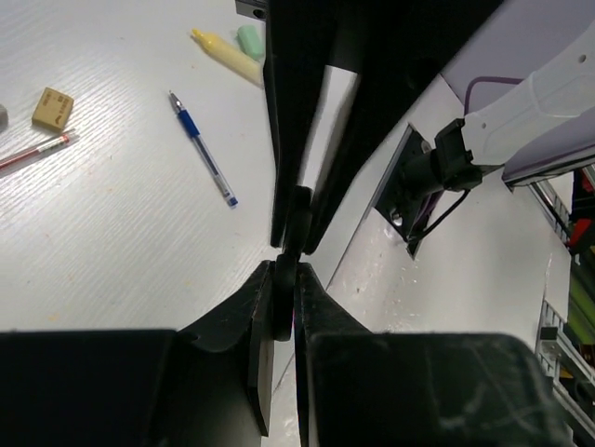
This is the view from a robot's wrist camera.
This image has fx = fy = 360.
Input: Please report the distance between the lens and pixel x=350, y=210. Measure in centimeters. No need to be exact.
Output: 50
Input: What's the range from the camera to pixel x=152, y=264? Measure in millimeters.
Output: 335
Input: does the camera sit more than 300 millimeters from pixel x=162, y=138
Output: yes
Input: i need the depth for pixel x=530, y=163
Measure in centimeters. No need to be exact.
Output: 77
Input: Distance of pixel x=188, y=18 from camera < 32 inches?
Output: yes
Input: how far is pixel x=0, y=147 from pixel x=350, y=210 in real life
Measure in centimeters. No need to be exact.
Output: 38
